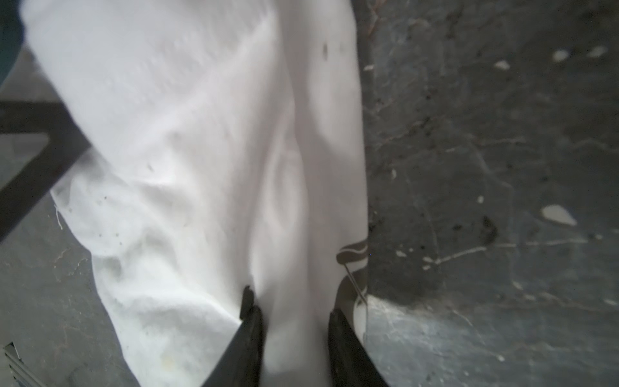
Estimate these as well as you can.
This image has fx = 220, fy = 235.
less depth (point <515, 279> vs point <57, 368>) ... point <515, 279>
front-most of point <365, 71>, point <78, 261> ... point <365, 71>
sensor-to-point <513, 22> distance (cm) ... 6.8
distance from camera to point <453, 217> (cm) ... 8.5
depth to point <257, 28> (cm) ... 6.6
